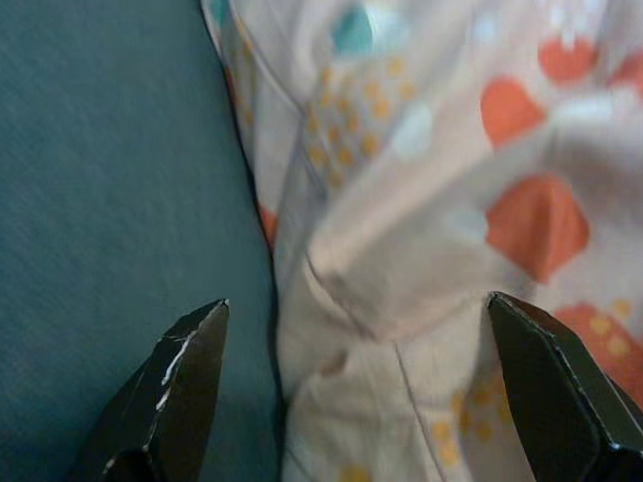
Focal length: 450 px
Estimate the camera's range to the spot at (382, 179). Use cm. 14 cm
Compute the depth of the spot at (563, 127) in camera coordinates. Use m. 0.12 m
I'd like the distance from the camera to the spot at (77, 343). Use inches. 4 in
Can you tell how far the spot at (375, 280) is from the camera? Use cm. 13 cm
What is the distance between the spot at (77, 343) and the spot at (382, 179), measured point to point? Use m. 0.09 m
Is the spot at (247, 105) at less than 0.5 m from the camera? yes
